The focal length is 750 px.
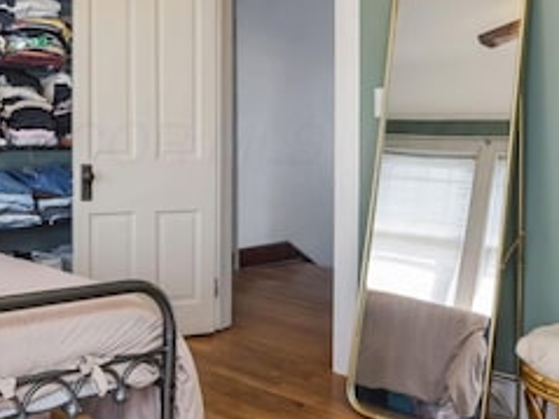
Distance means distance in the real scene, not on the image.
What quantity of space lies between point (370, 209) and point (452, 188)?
1.26 ft

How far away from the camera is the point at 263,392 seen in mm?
3296

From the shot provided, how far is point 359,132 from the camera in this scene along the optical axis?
3.42 m

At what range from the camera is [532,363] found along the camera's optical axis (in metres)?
2.53

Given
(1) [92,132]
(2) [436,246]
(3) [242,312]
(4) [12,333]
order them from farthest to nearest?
(3) [242,312], (1) [92,132], (2) [436,246], (4) [12,333]

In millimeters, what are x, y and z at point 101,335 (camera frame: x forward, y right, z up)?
(2018, -488, -341)

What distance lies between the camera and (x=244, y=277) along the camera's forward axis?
18.7 ft

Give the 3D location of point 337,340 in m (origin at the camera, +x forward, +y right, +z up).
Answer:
(3.58, 0.25, -0.59)

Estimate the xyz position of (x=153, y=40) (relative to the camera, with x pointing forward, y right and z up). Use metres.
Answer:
(3.78, -0.66, 0.88)

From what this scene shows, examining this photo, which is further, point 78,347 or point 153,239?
point 153,239

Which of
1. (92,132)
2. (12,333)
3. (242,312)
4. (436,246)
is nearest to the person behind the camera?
(12,333)

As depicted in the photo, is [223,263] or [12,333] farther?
[223,263]

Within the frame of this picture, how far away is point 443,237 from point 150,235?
1520 millimetres

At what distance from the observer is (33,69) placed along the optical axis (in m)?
3.84

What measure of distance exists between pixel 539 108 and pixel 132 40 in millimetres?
1940

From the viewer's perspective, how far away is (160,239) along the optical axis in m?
3.88

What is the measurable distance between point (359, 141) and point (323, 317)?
1541mm

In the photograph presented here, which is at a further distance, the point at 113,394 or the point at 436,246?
the point at 436,246

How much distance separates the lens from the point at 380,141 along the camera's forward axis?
3.25 meters

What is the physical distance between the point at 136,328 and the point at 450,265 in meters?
1.40

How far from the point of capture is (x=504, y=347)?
3125mm

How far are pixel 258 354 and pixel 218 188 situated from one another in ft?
2.93

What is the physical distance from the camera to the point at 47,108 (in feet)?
12.5
